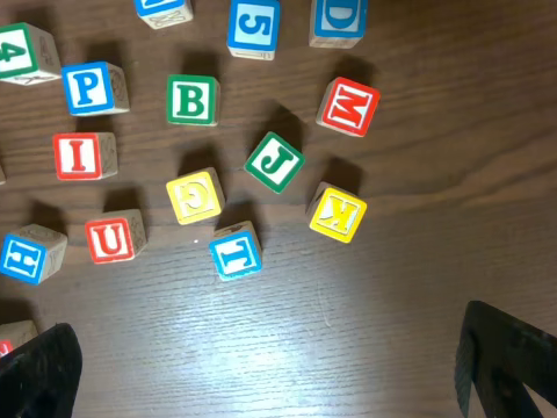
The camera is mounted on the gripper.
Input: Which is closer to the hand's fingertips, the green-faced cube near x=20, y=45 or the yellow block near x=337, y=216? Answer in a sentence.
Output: Of the two candidates, the green-faced cube near x=20, y=45 and the yellow block near x=337, y=216, the one nearest the TCP is the yellow block.
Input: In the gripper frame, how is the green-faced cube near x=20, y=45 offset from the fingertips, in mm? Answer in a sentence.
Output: Move the gripper 151 millimetres left, 66 millimetres up and 183 millimetres forward.
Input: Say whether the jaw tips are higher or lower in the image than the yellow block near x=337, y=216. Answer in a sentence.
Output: In the image, the jaw tips appear lower than the yellow block near x=337, y=216.
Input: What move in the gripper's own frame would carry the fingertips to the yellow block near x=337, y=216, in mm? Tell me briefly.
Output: Move 52 millimetres right, 39 millimetres down and 155 millimetres forward.
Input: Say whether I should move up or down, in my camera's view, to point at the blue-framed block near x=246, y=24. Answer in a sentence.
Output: Per the wrist feed, pointing the jaws at the blue-framed block near x=246, y=24 needs a move up.
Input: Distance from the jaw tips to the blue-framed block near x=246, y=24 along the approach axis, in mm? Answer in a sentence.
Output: In the pointing direction, the distance still to close between the jaws and the blue-framed block near x=246, y=24 is 183 millimetres.
